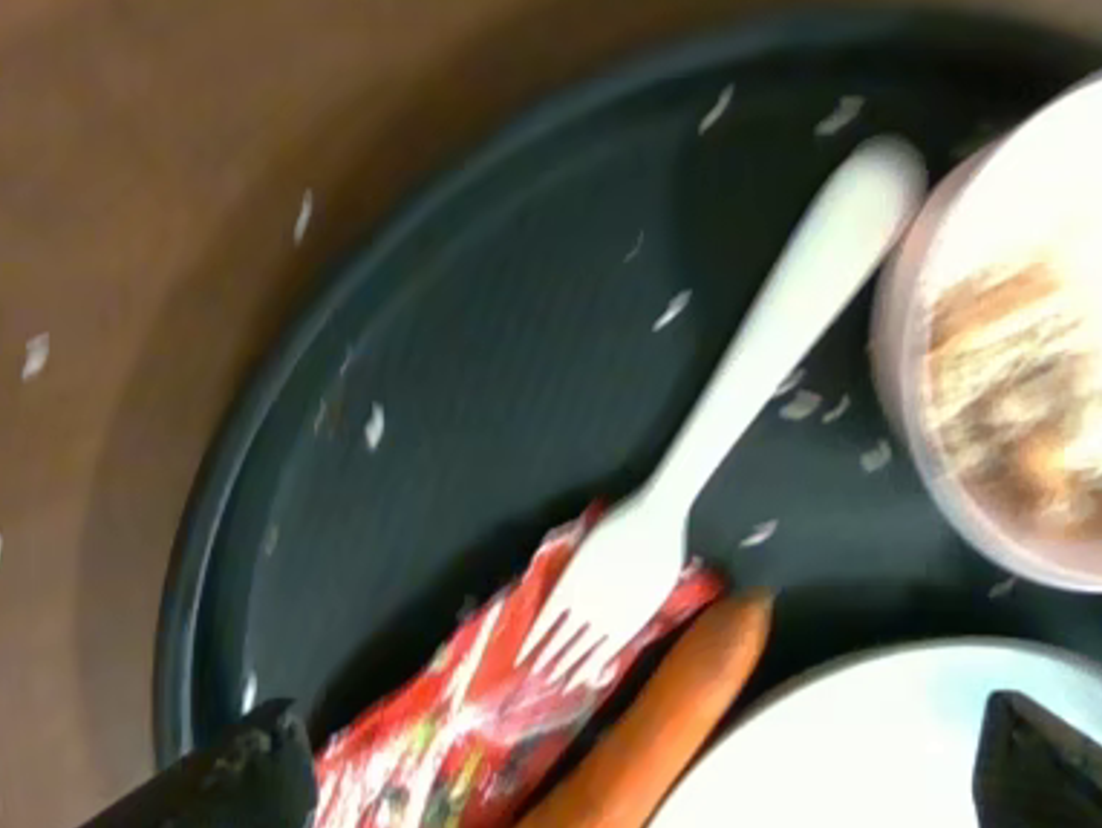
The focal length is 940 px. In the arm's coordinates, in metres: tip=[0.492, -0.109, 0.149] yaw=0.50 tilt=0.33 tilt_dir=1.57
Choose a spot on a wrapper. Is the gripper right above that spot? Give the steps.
Wrapper: at (460, 757)
Going straight down, the gripper lands at: (553, 448)
Error right in the picture ≈ -0.025 m
Error up in the picture ≈ -0.081 m
Picture right, in the arm's axes = (cos(yaw), sin(yaw)) = (cos(0.50), sin(0.50)) = (0.878, 0.479)
Picture up, in the arm's axes = (-sin(yaw), cos(yaw)) = (-0.479, 0.878)
Move = error right * picture right + error up * picture up = -0.025 * (0.878, 0.479) + (-0.081) * (-0.479, 0.878) = (0.017, -0.083) m
Goal = tip + move = (0.492, -0.109) + (0.017, -0.083) = (0.509, -0.192) m
Length of the move = sqrt(0.017^2 + (-0.083)^2) = 0.085 m
Lined up (within 0.02 m)? 0.085 >= 0.02, so no
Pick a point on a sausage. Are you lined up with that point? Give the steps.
Sausage: at (636, 757)
Going straight down, the gripper lands at: (553, 448)
Error right in the picture ≈ 0.020 m
Error up in the picture ≈ -0.079 m
Picture right, in the arm's axes = (cos(yaw), sin(yaw)) = (cos(0.50), sin(0.50)) = (0.878, 0.479)
Picture up, in the arm's axes = (-sin(yaw), cos(yaw)) = (-0.479, 0.878)
Move = error right * picture right + error up * picture up = 0.020 * (0.878, 0.479) + (-0.079) * (-0.479, 0.878) = (0.055, -0.060) m
Goal = tip + move = (0.492, -0.109) + (0.055, -0.060) = (0.547, -0.169) m
Length of the move = sqrt(0.055^2 + (-0.060)^2) = 0.081 m
Lined up (within 0.02 m)? 0.081 >= 0.02, so no
